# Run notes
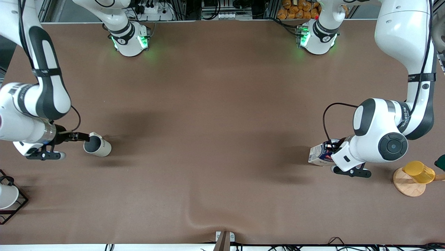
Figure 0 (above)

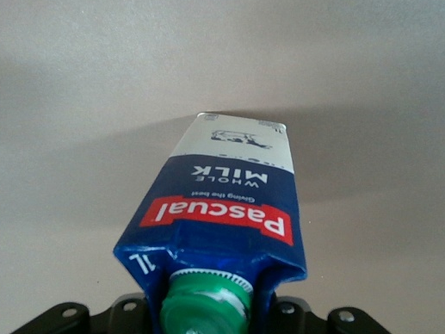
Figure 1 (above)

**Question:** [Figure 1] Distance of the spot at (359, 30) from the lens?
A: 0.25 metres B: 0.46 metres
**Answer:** A

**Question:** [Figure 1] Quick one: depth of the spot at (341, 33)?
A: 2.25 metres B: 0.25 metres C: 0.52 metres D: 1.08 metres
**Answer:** B

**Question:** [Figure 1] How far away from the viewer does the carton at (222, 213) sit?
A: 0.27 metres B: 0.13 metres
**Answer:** B

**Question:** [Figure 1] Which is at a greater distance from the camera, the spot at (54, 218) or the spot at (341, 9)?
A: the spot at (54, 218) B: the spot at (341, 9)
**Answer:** A

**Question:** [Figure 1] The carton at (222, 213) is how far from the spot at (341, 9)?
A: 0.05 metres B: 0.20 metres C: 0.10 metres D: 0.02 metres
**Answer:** B

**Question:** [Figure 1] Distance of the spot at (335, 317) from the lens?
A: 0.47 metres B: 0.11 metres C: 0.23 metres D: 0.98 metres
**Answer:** B

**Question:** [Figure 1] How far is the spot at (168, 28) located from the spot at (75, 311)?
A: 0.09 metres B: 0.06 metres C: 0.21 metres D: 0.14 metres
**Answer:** C

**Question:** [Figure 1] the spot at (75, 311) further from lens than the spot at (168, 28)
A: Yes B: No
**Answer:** B

